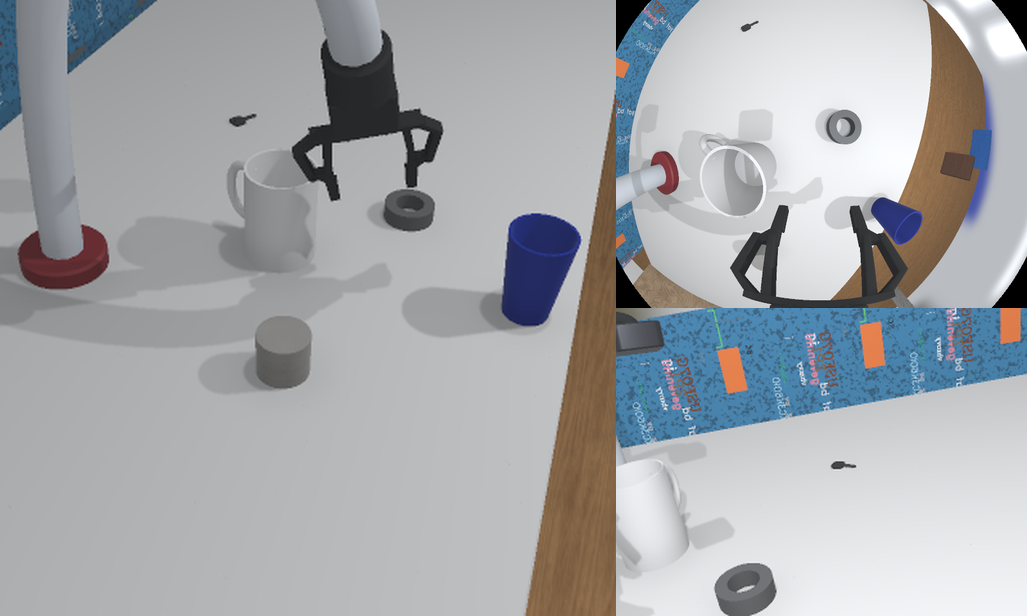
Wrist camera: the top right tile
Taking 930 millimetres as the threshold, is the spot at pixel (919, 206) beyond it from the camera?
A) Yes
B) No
A
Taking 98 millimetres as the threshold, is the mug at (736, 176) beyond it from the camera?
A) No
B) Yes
B
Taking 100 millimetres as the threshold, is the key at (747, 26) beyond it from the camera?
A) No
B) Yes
B
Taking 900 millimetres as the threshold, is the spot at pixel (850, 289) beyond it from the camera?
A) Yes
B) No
A
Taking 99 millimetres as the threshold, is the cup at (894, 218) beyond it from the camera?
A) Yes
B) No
A
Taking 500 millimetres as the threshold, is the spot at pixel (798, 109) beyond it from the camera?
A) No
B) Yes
A
